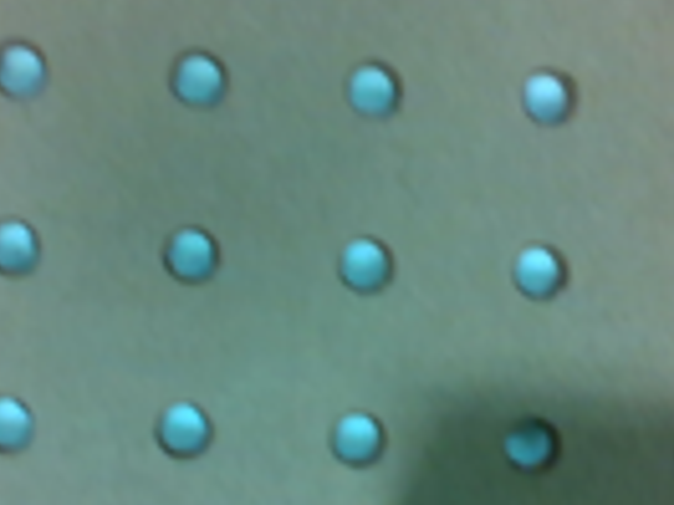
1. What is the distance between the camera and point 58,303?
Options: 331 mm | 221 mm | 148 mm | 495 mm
221 mm
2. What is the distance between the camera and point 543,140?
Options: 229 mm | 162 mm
229 mm
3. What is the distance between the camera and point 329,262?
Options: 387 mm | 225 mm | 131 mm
225 mm
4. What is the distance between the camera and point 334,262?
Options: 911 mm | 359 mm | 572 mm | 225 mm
225 mm
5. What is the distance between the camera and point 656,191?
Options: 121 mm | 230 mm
230 mm
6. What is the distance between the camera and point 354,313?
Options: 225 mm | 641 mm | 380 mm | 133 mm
225 mm
